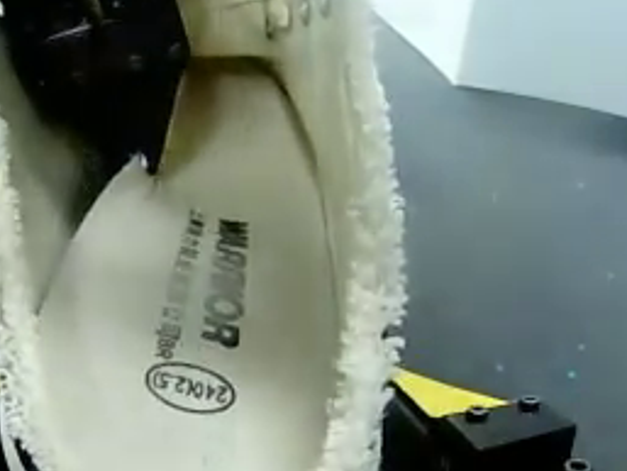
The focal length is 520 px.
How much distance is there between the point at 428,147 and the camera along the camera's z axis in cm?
27.1

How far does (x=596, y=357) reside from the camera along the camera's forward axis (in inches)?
6.24

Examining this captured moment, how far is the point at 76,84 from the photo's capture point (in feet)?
0.40

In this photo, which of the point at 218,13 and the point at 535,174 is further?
the point at 535,174

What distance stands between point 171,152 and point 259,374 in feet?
0.23

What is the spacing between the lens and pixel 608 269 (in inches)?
7.99

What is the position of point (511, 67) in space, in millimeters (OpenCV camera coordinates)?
(158, -124, 365)

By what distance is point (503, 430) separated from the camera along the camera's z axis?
77mm

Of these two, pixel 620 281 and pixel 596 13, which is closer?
pixel 620 281

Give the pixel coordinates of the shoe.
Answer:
(359, 230)

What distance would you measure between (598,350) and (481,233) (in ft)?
0.23

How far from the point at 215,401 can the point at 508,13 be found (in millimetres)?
354

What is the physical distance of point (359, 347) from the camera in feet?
0.27

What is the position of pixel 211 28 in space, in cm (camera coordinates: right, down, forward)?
(-2.7, -5.8, 13.4)

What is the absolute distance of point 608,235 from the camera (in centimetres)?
22.7

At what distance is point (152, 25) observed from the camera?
0.12 metres

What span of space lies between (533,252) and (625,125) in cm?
27.2

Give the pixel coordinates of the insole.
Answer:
[201,279]

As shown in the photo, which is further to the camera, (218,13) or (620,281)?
(620,281)
